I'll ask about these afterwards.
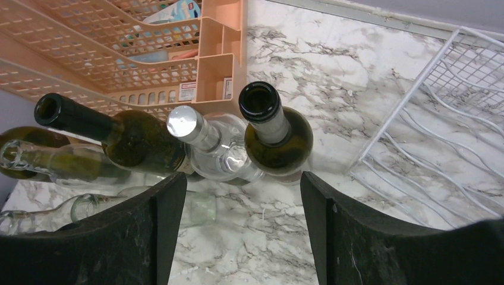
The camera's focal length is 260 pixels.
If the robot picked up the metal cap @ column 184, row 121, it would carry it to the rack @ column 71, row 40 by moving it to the left in the frame.
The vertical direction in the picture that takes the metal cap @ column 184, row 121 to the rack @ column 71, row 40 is up.
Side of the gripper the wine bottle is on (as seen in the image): left
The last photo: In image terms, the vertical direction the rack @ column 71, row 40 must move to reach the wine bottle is down.
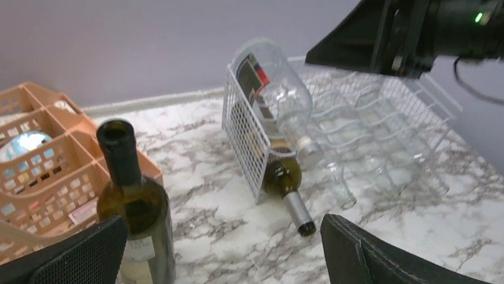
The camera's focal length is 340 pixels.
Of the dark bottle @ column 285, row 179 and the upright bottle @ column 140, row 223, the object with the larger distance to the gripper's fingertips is the dark bottle.
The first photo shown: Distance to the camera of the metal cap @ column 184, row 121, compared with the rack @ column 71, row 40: closer.
